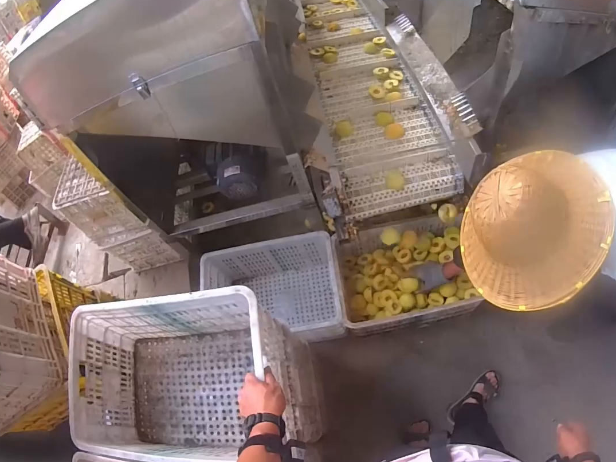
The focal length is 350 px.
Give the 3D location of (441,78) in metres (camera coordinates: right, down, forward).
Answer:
(0.485, -0.573, 1.157)

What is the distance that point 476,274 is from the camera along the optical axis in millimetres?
685

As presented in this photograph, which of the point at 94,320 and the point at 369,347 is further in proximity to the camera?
the point at 369,347

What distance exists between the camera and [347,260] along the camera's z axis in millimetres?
1484

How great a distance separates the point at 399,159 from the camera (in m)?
1.11

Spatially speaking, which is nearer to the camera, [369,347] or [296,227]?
[369,347]

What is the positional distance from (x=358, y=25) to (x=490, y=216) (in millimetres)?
1378

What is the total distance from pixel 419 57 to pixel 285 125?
75.7 cm

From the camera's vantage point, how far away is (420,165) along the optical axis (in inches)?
42.85

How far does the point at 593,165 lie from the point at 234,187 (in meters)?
1.02

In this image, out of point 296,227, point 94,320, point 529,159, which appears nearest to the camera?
point 529,159

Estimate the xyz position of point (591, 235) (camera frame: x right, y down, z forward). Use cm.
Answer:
(50.3, 1.3, 47.9)

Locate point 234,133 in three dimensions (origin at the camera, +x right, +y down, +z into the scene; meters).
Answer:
(-0.191, -0.244, 0.864)

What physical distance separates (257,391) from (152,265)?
1180 millimetres

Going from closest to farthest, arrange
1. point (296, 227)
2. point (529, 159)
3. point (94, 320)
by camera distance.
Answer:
1. point (529, 159)
2. point (94, 320)
3. point (296, 227)

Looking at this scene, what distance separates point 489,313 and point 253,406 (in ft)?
3.25

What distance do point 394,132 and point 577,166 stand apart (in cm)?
71.5

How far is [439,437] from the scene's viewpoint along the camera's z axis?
0.47m

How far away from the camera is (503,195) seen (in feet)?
1.75

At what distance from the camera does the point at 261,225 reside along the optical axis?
1.67 metres

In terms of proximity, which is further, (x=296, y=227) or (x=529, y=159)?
(x=296, y=227)

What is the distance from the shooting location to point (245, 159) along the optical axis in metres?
1.18

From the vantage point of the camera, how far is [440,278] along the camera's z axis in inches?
45.51
